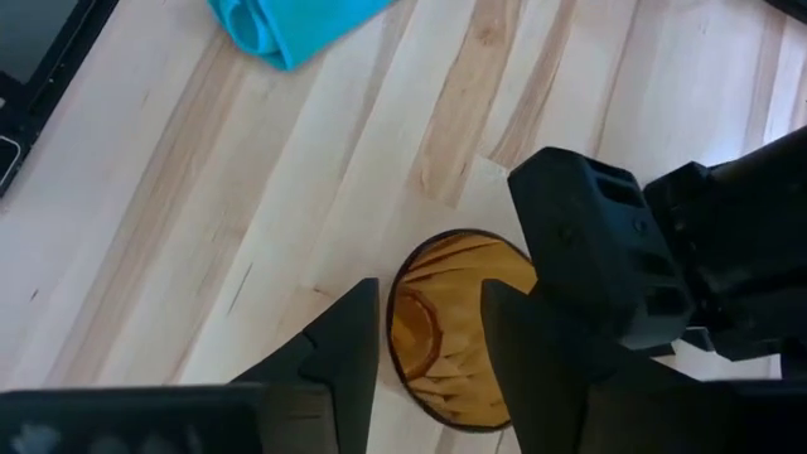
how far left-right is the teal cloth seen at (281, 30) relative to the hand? left 9.5 cm
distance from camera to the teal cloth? about 28.5 cm
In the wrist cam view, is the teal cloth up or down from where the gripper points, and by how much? up 8.6 cm
